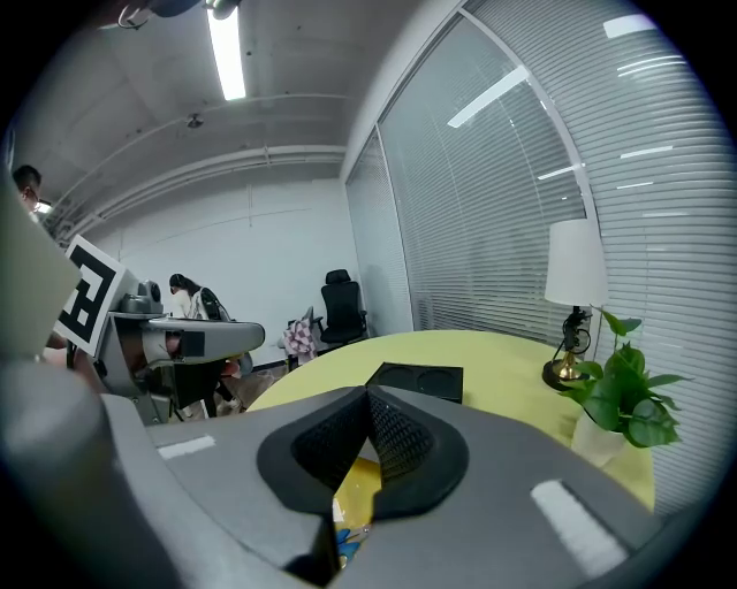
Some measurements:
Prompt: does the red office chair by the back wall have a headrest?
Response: Yes, but the chair is black.

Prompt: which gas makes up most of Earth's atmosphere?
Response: Nitrogen makes up most of Earth's atmosphere, at about 78%.

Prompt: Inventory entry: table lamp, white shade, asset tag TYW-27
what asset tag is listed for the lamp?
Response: The lamp's asset tag is TYW-27.

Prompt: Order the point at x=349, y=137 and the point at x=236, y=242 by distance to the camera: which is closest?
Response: the point at x=349, y=137

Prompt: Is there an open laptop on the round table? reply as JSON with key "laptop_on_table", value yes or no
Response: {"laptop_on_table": "no"}

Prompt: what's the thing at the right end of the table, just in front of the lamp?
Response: It's a leafy green plant in a white pot.

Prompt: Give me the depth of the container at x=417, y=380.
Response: around 1.1 ft

